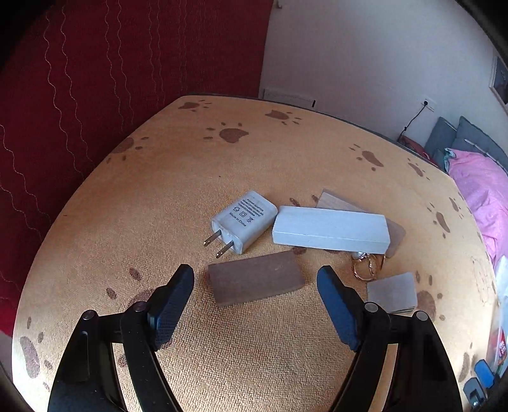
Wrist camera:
What's the brown block's width?
2.8 cm.

Is it the brown block or the paw-print cloth that's farther from the camera?
The paw-print cloth.

